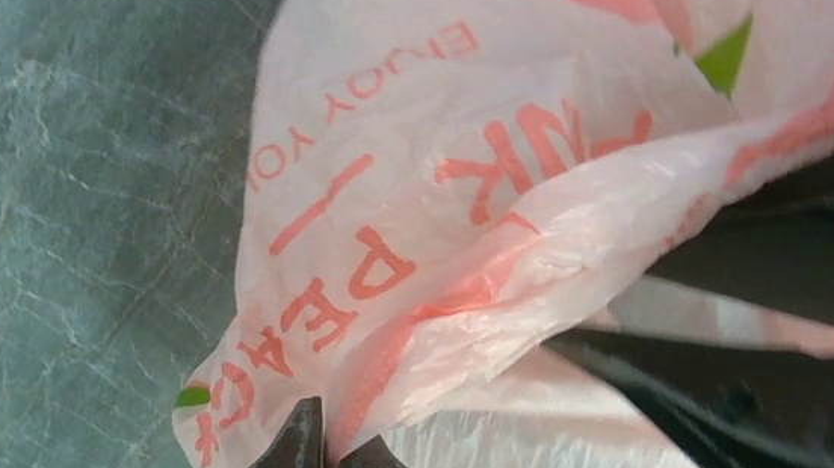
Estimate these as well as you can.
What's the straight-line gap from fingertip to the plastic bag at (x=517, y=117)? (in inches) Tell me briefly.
The separation between the fingertips and the plastic bag at (x=517, y=117) measures 3.1 inches.
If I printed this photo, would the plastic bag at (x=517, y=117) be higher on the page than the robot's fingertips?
Yes.
